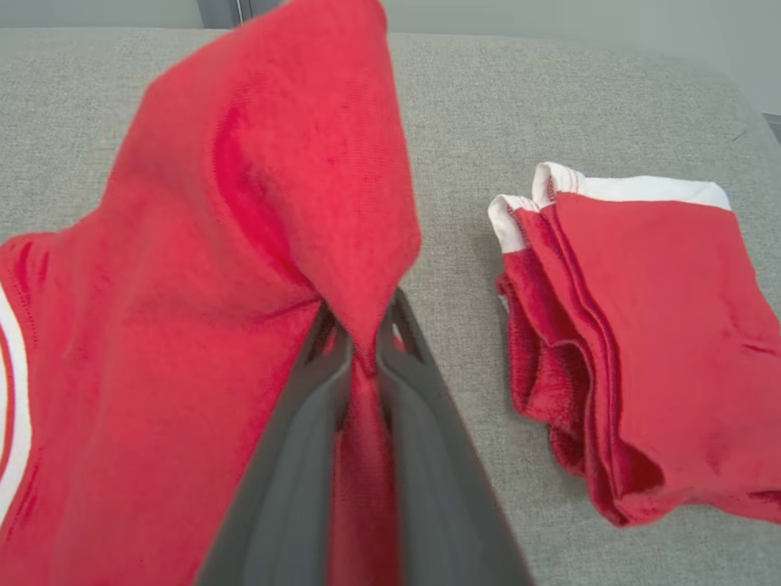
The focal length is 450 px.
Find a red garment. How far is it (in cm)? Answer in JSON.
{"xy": [655, 376], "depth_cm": 17.1}
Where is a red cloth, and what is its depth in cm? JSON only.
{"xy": [148, 305], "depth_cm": 11.8}
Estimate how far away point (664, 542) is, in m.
0.21
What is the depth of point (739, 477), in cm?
15.7
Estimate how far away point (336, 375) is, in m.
0.08
